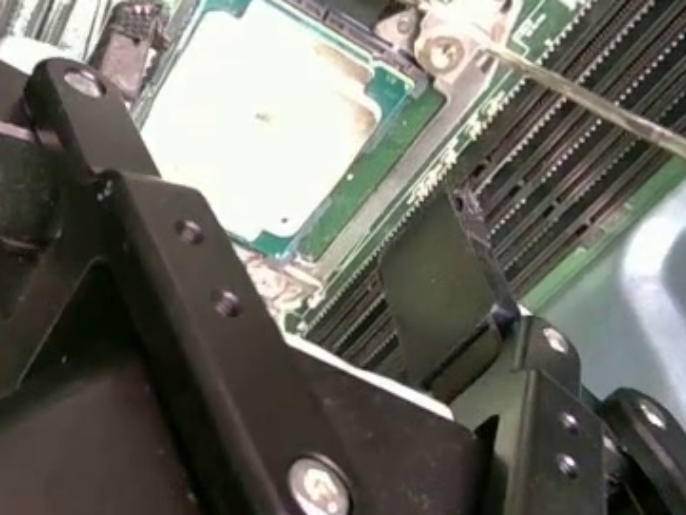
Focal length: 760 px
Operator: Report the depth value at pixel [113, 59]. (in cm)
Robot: 14.8cm
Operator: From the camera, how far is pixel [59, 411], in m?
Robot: 0.065m
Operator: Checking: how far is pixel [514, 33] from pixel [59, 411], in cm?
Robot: 12.4cm
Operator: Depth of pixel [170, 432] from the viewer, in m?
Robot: 0.072m
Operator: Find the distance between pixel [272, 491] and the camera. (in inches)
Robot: 2.5in
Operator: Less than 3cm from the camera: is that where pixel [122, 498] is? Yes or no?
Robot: no
